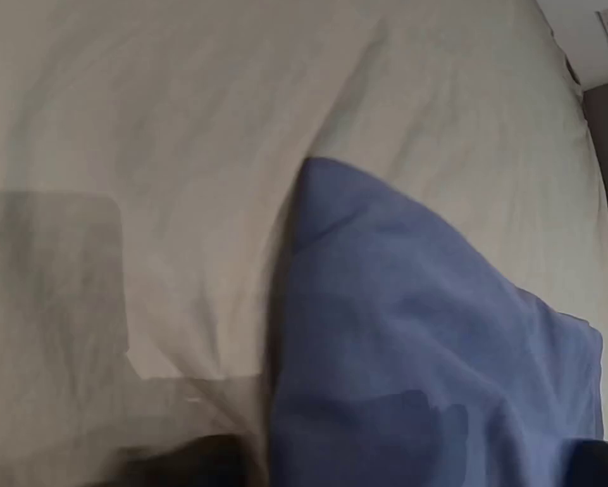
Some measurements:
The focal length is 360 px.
Which object lies further away from the lens, point x=264, y=54 or point x=129, y=45? Use a full sentence. -> Of point x=264, y=54 and point x=129, y=45, the more remote from the camera is point x=264, y=54.
Point x=102, y=353 vs point x=589, y=94: is the first one nearer the camera? -> Yes.
Pick the nearer of point x=596, y=136 and point x=565, y=152. Use a full sentence. -> Between point x=565, y=152 and point x=596, y=136, the nearer to the camera turns out to be point x=565, y=152.
Give me the direct distance from point x=264, y=54 to point x=102, y=353. Use centimeters. Use a full sentence. -> The distance separating point x=264, y=54 and point x=102, y=353 is roughly 12.3 cm.
